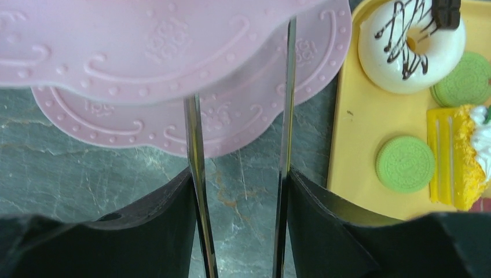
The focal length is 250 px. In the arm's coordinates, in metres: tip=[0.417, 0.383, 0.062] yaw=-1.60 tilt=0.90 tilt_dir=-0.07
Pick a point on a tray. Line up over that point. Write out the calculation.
Tray: at (379, 115)
Going straight down, the gripper lands at: (238, 163)
Gap right in the picture ~ 0.109 m
Gap up in the picture ~ 0.036 m
Picture right, in the arm's axes = (cos(yaw), sin(yaw)) = (cos(-1.60), sin(-1.60)) = (-0.029, -1.000)
Picture up, in the arm's axes = (-sin(yaw), cos(yaw)) = (1.000, -0.029)
Move = gap right * picture right + gap up * picture up = 0.109 * (-0.029, -1.000) + 0.036 * (1.000, -0.029) = (0.033, -0.110) m
New position = tip + move = (0.417, 0.383) + (0.033, -0.110) = (0.450, 0.273) m
Length of the move = sqrt(0.033**2 + (-0.110)**2) = 0.115 m
Lined up before moving (within 0.02 m)? 0.115 >= 0.02, so no
